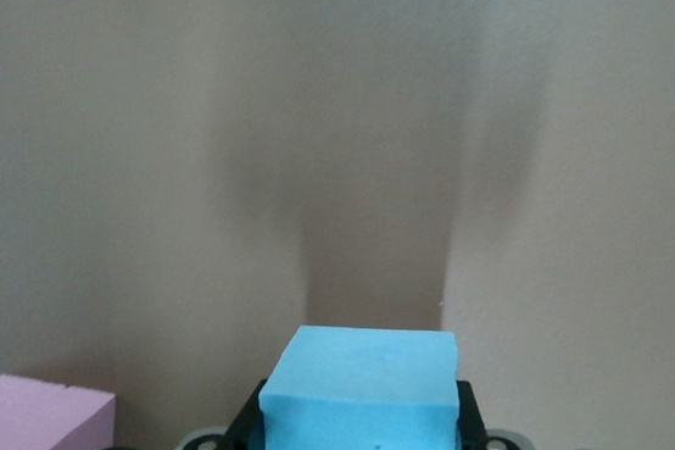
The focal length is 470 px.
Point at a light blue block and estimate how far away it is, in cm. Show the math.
Position in the image: (358, 403)
Edge pixels: (266, 428), (456, 432)
Size in the image = √((456 − 266)² + (432 − 428)²) = 190 px
True size ≈ 5.4 cm
Distance from the camera = focal length × true size / size in the image = 470 × 5.4 / 190 = 13.4 cm
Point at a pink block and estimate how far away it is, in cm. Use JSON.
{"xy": [53, 423], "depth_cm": 21.5}
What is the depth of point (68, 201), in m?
0.222
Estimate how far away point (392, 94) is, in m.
0.209
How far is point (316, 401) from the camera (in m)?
0.132
